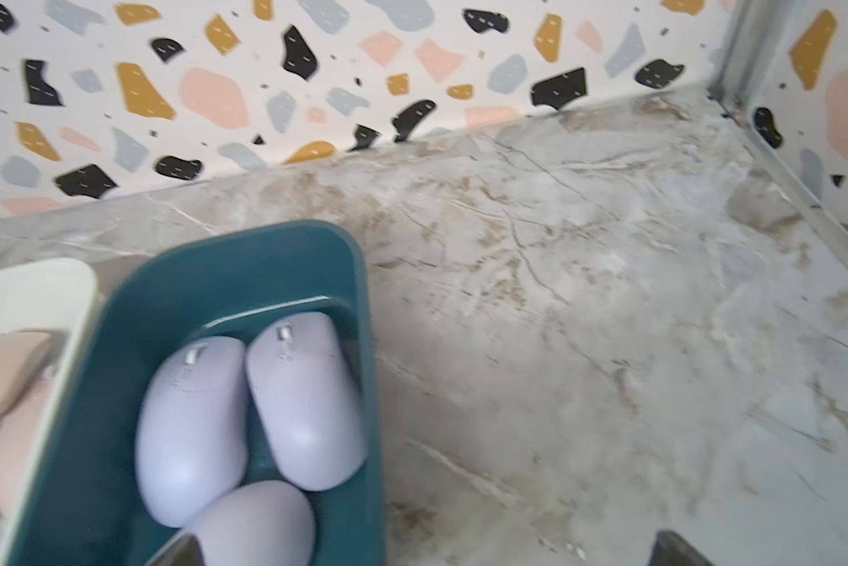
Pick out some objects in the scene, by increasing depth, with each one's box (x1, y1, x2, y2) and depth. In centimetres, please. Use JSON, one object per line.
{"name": "pink computer mouse", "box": [136, 337, 248, 527], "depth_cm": 24.7}
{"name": "pink computer mouse", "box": [246, 312, 367, 491], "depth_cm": 25.1}

